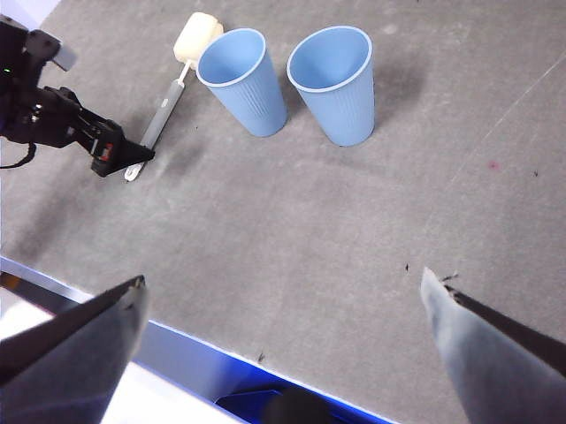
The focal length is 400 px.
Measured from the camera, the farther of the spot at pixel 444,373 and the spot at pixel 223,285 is the spot at pixel 223,285.
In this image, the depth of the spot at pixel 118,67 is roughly 686 millimeters.
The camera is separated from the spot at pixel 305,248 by 416 millimeters.
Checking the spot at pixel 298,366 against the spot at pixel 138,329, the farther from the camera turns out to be the spot at pixel 298,366.
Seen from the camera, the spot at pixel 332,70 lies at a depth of 431 millimeters.
